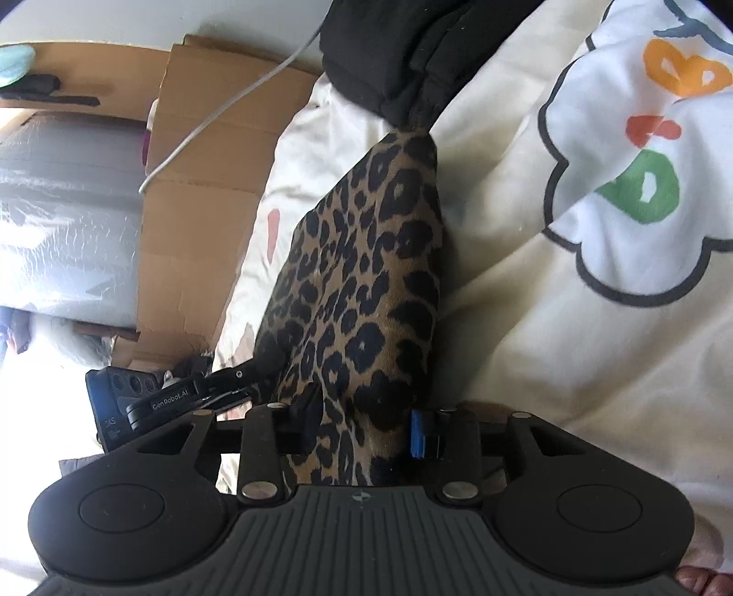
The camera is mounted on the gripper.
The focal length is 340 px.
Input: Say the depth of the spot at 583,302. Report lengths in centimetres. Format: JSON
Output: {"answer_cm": 9.9}
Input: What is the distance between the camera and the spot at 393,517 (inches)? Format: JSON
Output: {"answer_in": 2.0}
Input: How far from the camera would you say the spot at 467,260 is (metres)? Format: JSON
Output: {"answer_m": 0.151}
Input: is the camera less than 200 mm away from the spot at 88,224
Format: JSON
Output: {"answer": false}
